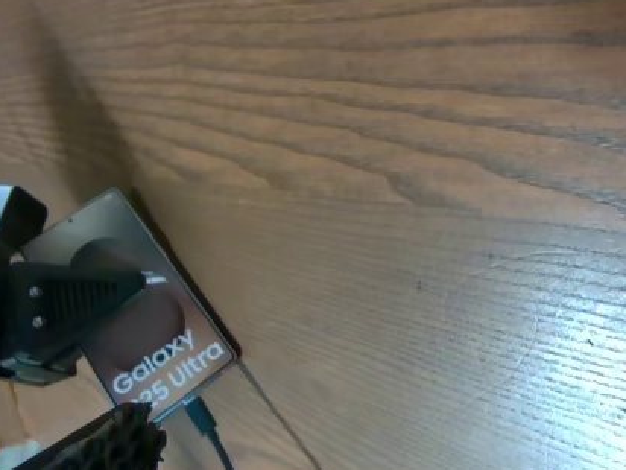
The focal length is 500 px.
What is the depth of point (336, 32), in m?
0.208
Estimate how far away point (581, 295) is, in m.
0.172
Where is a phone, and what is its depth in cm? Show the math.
Position in the image: (160, 352)
Edges: (82, 340), (179, 270)
Size in the image = √((179 - 82)² + (340 - 270)²) = 120 px
Actual size ≈ 7.5 cm
Depth = focal length · actual size / size in the image = 500 · 7.5 / 120 = 31.2 cm
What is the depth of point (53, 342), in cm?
30.1
